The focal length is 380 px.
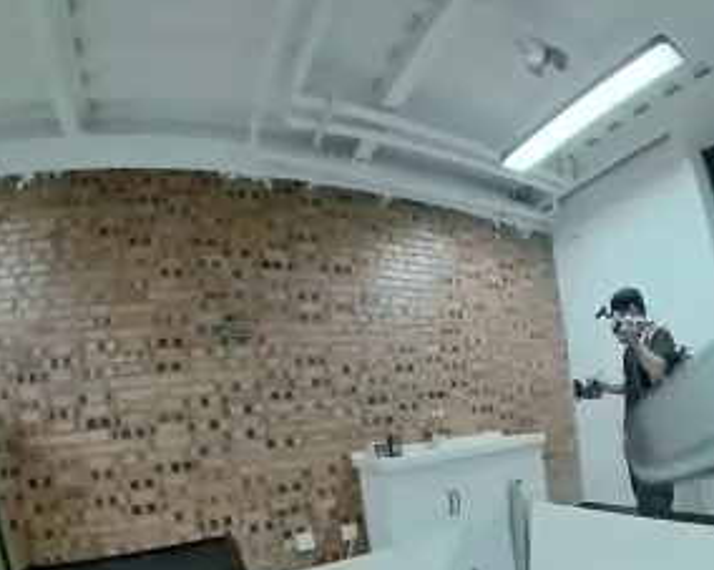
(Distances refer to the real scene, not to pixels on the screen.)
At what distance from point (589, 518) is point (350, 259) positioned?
2144 millimetres

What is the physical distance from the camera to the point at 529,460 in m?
1.79

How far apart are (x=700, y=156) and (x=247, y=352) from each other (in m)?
3.11

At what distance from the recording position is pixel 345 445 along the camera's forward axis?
204.6 cm

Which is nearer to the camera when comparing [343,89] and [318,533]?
[318,533]

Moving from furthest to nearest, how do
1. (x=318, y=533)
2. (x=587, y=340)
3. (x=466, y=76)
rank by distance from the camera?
(x=587, y=340) > (x=466, y=76) > (x=318, y=533)

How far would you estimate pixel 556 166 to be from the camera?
273.8 centimetres

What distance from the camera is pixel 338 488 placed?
195.0 cm

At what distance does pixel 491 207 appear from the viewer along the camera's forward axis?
2816mm

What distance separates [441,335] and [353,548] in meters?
1.43

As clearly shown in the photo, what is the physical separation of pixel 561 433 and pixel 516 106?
2399 millimetres

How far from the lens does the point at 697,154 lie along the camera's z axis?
1.97 m

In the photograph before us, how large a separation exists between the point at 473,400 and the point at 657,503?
134.5 centimetres

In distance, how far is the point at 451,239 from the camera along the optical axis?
2.75 metres

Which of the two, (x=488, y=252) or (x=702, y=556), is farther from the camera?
(x=488, y=252)

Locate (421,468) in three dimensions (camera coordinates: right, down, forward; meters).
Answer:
(0.258, 0.847, 1.638)

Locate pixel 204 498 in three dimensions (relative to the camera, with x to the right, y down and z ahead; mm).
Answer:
(-830, 981, 1785)

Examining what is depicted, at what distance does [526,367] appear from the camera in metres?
2.55

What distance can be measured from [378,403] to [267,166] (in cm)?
154.7

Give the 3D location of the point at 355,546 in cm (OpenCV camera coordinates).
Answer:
(-10.9, 141.0, 184.4)

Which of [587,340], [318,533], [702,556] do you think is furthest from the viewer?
[587,340]

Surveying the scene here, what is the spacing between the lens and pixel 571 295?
109.20 inches
